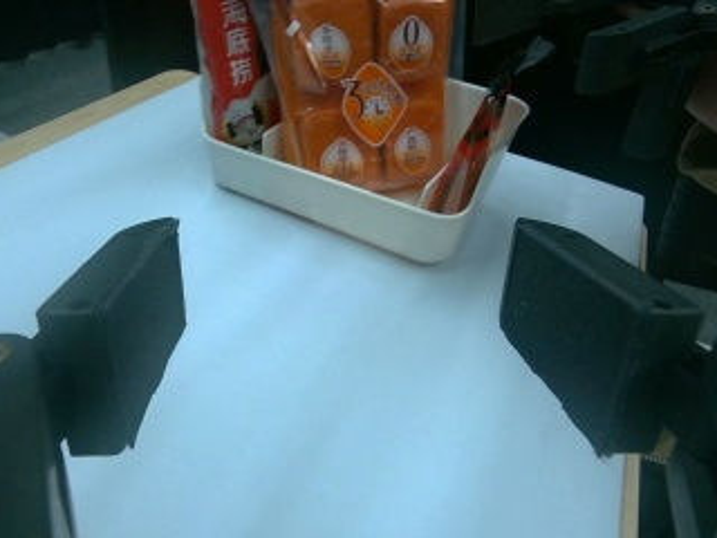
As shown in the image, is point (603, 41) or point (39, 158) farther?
point (39, 158)

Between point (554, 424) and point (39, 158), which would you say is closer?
point (554, 424)

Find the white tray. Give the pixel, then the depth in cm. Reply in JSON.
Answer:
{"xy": [366, 207], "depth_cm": 35.1}

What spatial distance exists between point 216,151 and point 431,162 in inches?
6.95

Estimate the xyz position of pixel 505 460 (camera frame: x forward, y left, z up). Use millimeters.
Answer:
(266, -77, -102)

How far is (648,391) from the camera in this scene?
7.6 cm

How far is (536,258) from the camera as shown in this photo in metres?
0.090

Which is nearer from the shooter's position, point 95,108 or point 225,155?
point 225,155

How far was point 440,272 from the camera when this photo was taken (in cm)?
37.2

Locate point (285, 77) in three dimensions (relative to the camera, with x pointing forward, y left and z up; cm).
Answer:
(34.5, 5.3, 13.7)

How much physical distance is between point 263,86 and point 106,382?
1.129 feet

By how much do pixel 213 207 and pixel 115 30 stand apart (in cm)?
123.4

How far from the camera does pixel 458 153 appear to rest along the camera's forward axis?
1.123 feet

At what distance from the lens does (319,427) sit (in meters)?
0.263

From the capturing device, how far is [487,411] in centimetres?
28.7

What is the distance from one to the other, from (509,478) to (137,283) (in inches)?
9.48

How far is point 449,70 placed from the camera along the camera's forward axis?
1.309 ft

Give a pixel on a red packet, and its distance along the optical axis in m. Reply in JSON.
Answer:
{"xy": [231, 68], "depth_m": 0.346}

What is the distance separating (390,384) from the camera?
0.291 m
